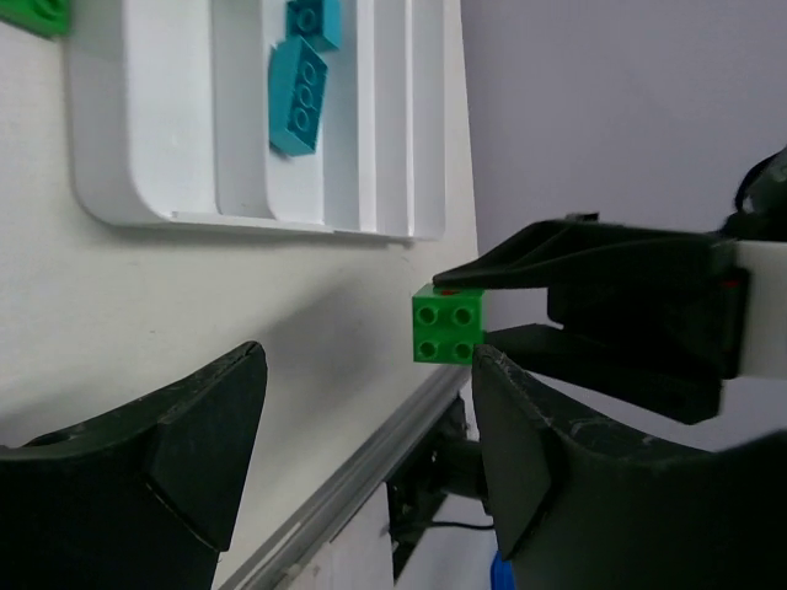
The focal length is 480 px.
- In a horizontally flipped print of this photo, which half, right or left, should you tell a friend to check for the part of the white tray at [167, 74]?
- right
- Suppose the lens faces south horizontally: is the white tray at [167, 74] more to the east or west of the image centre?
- east
